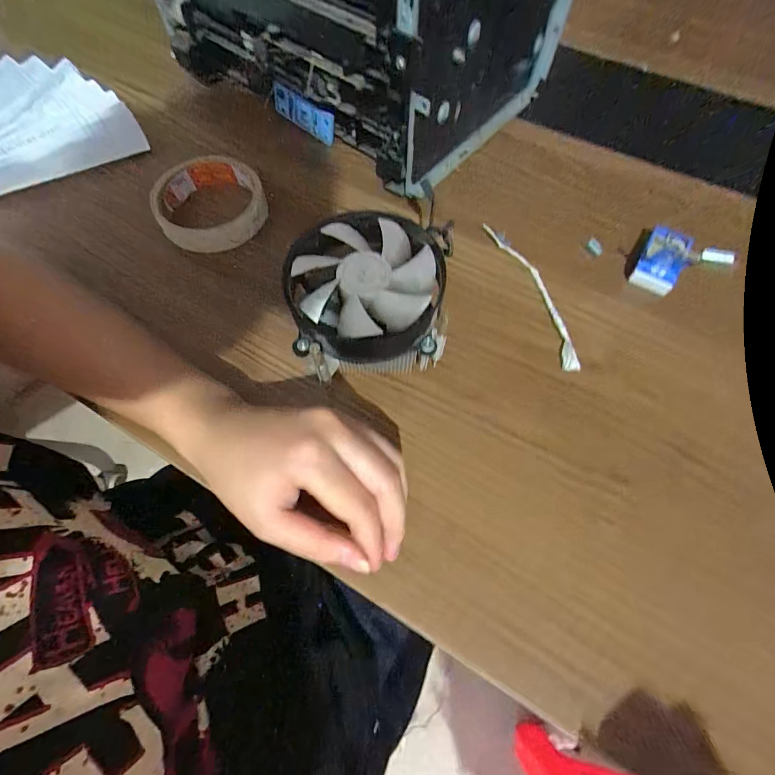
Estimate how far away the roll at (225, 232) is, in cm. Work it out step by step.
Edge pixels: (149, 203), (267, 203)
Real span ~ 9.9 cm
Span in the image = 267 - 149 = 118 px
Focal length ~ 400 px
Depth = focal length * real span / span in the image = 400 * 9.9 / 118 = 33.6 cm
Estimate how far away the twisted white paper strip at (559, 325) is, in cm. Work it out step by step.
Edge pixels: (489, 225), (572, 373)
Real span ~ 12.7 cm
Span in the image = sqrt((572 - 489)**2 + (373 - 225)**2) = 170 px
Depth = focal length * real span / span in the image = 400 * 12.7 / 170 = 29.9 cm
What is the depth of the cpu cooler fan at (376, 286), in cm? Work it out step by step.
Edge pixels: (365, 210), (365, 370)
Real span ~ 10.5 cm
Span in the image = 370 - 210 = 160 px
Depth = focal length * real span / span in the image = 400 * 10.5 / 160 = 26.2 cm
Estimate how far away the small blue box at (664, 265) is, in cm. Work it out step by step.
Edge pixels: (676, 231), (649, 292)
Real span ~ 5.1 cm
Span in the image = sqrt((676 - 649)**2 + (292 - 231)**2) = 67 px
Depth = focal length * real span / span in the image = 400 * 5.1 / 67 = 30.4 cm
